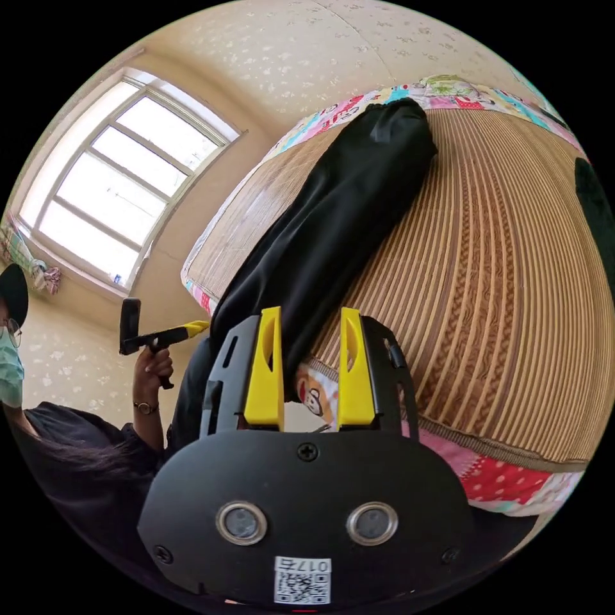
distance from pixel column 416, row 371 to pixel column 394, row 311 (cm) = 5.2
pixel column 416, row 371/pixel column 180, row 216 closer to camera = pixel column 416, row 371
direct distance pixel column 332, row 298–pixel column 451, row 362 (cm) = 11.8
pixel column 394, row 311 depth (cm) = 14.0
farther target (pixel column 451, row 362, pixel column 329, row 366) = pixel column 329, row 366
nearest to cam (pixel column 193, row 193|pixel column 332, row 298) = pixel column 332, row 298
